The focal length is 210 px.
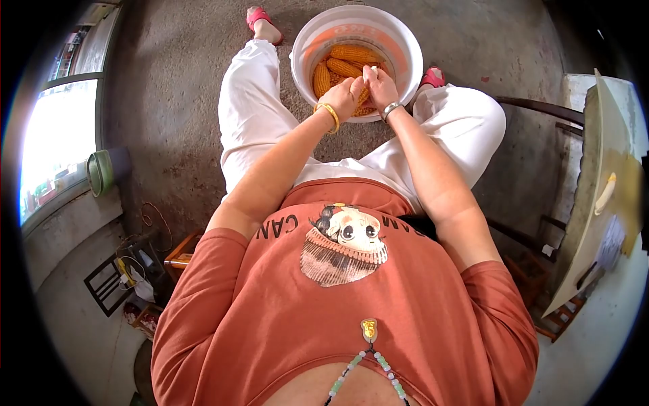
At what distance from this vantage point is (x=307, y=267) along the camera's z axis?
193mm

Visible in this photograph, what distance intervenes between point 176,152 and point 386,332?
1.105 meters

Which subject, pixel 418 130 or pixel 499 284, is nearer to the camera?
pixel 499 284

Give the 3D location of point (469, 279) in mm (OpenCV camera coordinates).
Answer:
(163, 91, 209)

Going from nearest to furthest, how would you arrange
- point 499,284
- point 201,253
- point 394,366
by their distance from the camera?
1. point 394,366
2. point 499,284
3. point 201,253

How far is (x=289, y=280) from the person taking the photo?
180mm

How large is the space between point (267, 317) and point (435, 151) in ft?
1.118

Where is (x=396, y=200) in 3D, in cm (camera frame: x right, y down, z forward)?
(9.6, -0.9, 33.6)

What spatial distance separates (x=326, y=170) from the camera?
363 mm

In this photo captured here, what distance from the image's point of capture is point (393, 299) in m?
0.169

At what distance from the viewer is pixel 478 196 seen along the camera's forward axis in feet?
2.986

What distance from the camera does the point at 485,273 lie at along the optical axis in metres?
0.196

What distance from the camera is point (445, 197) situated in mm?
306

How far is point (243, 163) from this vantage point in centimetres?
39.0

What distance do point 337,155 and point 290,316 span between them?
72.1 cm

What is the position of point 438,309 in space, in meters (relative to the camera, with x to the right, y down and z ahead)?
(0.093, 0.096, 0.160)

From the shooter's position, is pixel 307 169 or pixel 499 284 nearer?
pixel 499 284

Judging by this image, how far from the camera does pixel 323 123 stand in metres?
0.335

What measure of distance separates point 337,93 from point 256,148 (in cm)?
19.2

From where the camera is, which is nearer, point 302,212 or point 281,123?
point 302,212

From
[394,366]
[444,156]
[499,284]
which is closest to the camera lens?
[394,366]

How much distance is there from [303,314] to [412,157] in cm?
30.1

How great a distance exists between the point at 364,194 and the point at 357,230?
9.9 cm
